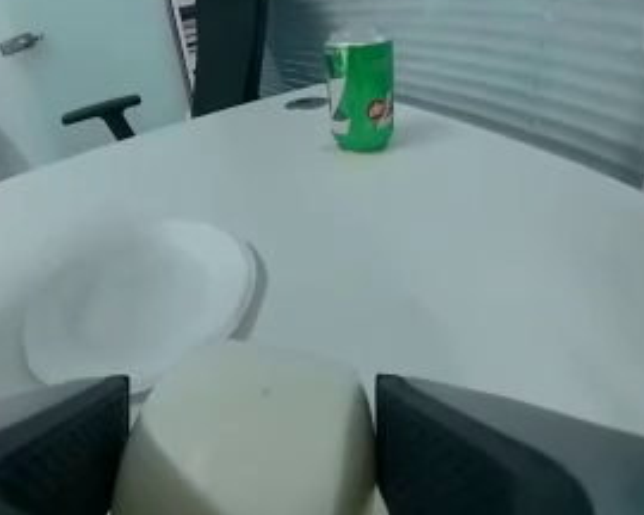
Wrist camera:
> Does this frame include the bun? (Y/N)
Y
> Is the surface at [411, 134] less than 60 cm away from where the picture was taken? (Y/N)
Y
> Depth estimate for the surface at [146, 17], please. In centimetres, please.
Estimated at 147.5 cm.
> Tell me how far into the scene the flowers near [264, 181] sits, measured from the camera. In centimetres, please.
No flowers in view, so I can't say.
